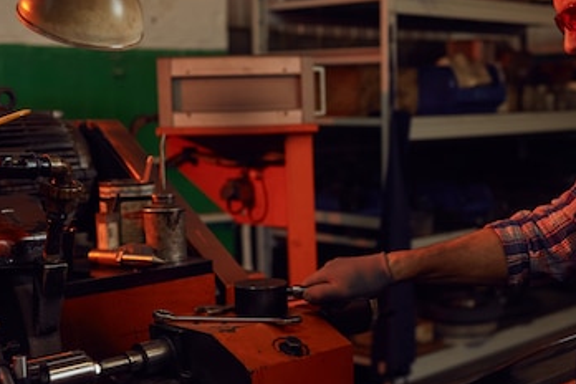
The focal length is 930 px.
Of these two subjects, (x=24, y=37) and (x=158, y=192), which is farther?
(x=24, y=37)

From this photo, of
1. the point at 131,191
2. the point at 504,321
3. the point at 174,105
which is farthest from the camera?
the point at 504,321

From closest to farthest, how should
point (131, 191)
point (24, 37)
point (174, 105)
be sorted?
point (131, 191) < point (174, 105) < point (24, 37)

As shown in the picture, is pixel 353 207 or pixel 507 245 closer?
pixel 507 245

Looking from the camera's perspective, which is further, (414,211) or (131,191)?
(414,211)

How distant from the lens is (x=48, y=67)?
2.95 meters

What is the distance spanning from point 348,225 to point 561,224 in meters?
1.81

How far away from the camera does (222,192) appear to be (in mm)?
2638

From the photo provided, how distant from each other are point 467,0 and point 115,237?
2.17m

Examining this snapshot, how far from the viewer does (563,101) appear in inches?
142

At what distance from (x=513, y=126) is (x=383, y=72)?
0.63 m

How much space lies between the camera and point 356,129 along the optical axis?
368cm

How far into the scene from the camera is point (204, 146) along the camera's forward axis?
102 inches

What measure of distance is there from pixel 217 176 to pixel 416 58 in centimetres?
138

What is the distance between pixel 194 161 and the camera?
2.71m

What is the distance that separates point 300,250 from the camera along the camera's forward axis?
2.49 metres

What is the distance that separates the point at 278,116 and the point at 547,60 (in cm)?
197

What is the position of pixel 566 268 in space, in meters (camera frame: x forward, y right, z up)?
(1.47, 0.45, -0.12)

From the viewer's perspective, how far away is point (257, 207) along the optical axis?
258cm

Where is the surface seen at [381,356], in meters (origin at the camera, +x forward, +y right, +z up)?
(3.01, 0.30, -0.53)

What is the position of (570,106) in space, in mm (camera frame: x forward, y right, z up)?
(3627, 1119, 340)

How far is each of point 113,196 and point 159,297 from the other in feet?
0.55

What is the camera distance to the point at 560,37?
13.8ft
